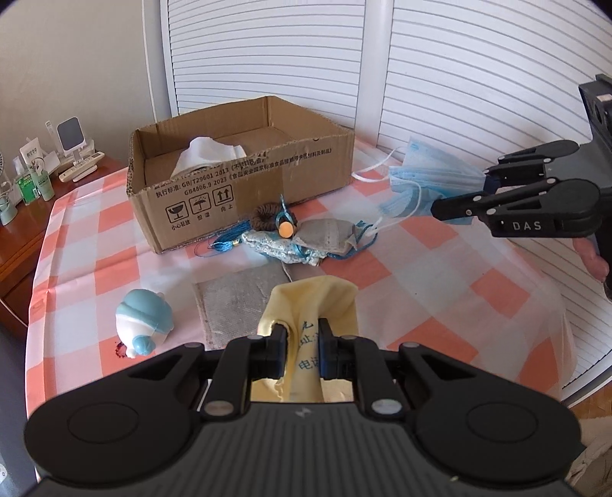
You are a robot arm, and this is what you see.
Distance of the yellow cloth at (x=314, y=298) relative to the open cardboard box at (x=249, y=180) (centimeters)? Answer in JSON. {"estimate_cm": 17.1}
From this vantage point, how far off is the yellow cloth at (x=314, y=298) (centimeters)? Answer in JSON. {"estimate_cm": 14.9}
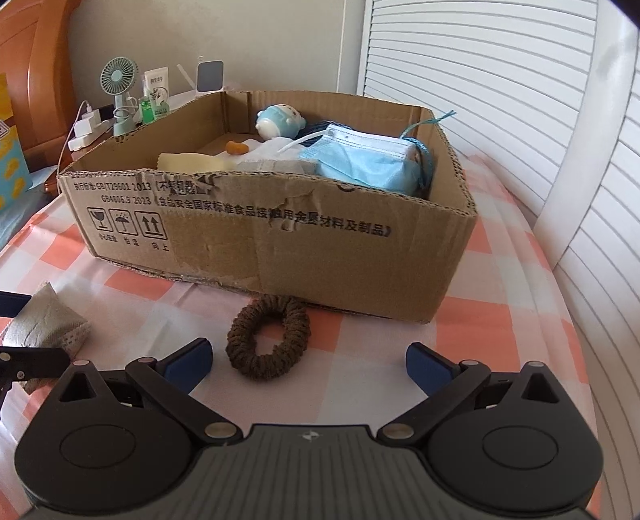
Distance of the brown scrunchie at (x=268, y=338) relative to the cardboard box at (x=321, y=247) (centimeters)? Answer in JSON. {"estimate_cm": 5.8}
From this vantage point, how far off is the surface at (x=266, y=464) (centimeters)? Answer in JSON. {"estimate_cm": 4.4}
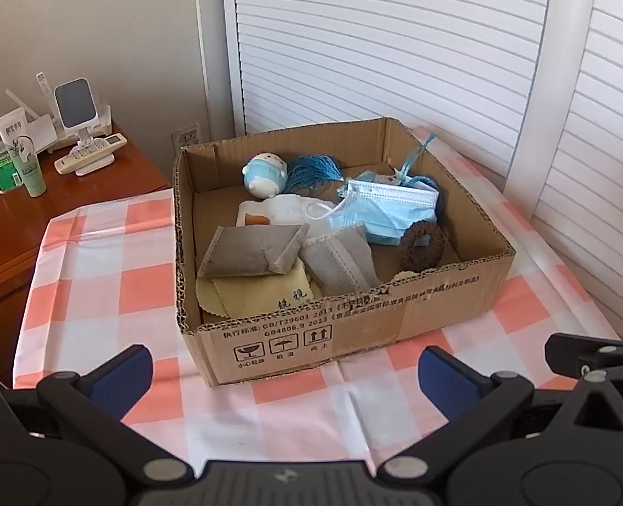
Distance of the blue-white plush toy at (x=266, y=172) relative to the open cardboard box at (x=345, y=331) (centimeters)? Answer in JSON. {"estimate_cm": 20.0}
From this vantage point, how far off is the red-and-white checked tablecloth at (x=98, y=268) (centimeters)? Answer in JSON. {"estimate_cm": 38.5}
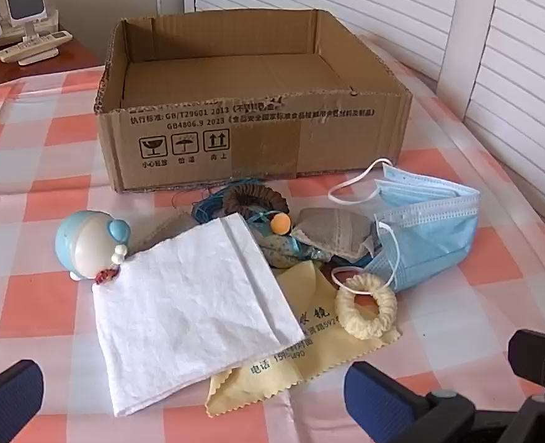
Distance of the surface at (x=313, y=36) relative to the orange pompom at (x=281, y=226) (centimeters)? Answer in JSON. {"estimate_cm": 35.9}
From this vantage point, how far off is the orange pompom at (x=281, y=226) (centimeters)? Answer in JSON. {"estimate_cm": 30.1}
